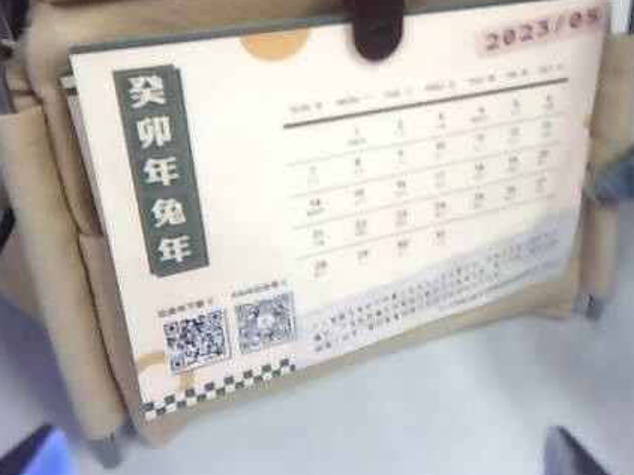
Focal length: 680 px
lateral offset of the page at [355, 191] from the gripper fingers in centimetres? right: 0.5
What is the remaining forward travel for the fingers to reach the page at [355, 191] in centimetres? Just the number. 11.1
